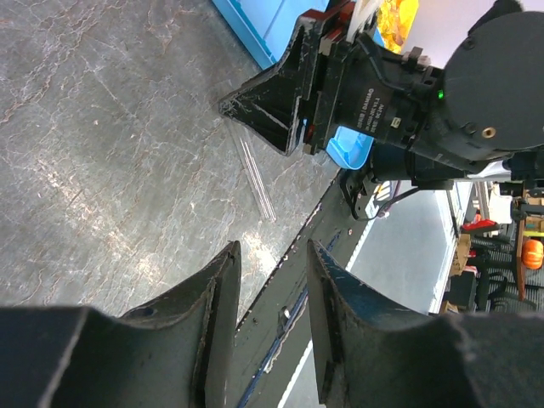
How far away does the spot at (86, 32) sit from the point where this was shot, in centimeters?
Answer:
~22 cm.
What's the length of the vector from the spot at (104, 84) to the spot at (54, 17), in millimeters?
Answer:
~45 mm.
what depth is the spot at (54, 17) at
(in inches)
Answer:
~8 in.
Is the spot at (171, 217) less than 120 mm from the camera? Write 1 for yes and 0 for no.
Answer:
0
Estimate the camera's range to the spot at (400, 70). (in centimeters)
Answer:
~21 cm.
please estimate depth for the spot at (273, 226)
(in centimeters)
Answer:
~36 cm.
